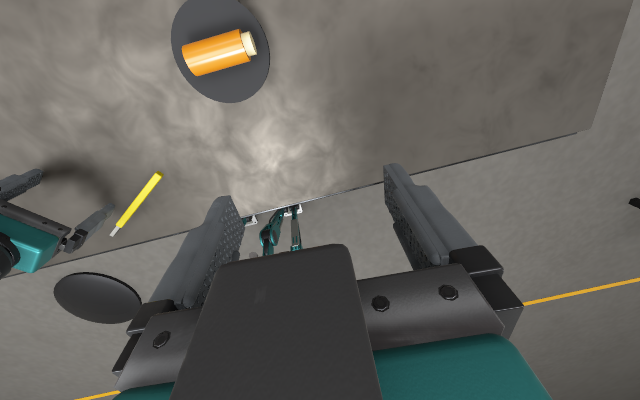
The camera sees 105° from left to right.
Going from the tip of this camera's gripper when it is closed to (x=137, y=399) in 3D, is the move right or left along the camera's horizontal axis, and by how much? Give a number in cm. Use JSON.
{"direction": "left", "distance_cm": 3.5}

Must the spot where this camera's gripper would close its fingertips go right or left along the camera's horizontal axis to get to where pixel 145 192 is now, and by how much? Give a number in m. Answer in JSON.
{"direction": "left", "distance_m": 0.282}

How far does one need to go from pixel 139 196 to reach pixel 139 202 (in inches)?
0.48

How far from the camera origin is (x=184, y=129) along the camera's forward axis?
1.217ft

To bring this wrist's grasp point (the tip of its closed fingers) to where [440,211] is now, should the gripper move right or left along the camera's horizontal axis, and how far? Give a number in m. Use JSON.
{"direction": "right", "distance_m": 0.058}

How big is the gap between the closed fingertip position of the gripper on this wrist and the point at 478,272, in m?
0.102

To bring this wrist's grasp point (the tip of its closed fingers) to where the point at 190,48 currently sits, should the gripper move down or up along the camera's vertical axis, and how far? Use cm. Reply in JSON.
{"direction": "up", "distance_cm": 17.4}

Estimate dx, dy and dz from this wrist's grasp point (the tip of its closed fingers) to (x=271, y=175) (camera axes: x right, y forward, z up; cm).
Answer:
(-7.6, 26.2, 4.1)

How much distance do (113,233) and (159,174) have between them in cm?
16.2

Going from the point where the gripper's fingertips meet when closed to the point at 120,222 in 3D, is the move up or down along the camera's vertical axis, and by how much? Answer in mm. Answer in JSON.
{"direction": "down", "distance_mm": 40}

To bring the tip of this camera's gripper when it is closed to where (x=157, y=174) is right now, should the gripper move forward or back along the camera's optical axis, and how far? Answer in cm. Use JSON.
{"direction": "forward", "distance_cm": 23.5}

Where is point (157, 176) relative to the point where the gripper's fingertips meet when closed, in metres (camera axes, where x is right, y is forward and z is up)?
(-0.254, 0.236, 0.037)

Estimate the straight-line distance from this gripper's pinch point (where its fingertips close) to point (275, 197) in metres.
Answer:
0.293

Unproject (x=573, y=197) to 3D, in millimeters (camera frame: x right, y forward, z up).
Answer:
(1626, 1577, 16)

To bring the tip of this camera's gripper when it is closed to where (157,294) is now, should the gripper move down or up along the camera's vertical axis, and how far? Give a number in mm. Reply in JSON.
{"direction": "down", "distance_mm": 37}

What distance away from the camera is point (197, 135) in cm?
37.7

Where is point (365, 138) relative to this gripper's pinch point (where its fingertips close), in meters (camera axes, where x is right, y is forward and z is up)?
(0.080, 0.241, 0.099)

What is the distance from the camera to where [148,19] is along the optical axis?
0.992 feet

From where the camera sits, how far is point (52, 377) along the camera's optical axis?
84.66 inches
